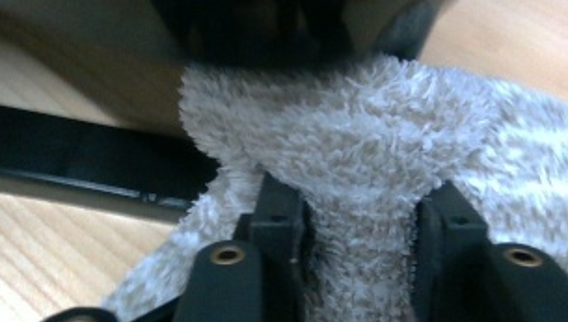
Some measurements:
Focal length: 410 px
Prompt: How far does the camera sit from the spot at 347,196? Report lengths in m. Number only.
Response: 0.086

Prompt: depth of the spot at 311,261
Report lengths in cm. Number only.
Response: 8.9

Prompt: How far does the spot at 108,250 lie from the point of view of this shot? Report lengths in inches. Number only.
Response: 5.4

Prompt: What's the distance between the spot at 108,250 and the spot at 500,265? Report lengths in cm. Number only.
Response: 11.9

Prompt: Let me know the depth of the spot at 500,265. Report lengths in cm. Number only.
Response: 6.3

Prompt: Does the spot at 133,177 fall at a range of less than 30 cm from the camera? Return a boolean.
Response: true

